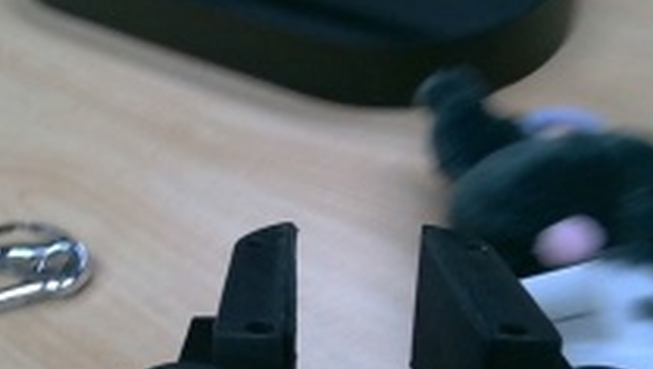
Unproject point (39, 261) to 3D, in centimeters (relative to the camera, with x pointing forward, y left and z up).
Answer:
(21.2, 9.2, -2.4)

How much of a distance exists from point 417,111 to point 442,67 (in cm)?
2.0

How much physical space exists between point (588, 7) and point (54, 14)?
0.808 ft

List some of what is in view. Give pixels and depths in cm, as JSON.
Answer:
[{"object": "clip", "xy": [17, 270], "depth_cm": 21.4}, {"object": "toy", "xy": [607, 220], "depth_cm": 15.4}]

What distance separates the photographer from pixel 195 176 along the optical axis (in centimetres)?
24.5

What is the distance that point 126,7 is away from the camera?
300 mm

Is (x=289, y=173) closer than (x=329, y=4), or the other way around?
(x=289, y=173)

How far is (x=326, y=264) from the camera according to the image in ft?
0.69

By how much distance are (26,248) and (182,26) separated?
4.63 inches

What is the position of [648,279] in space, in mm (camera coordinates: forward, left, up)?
(141, -66, -20)

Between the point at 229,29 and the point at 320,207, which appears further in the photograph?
the point at 229,29

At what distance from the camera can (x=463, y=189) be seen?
0.572ft

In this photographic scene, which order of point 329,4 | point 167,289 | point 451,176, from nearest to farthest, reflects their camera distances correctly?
point 451,176, point 167,289, point 329,4

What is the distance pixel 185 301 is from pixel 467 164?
0.09m

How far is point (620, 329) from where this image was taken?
12.7cm

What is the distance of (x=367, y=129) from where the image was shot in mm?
255

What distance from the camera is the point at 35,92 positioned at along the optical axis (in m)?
0.29

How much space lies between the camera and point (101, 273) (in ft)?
0.71
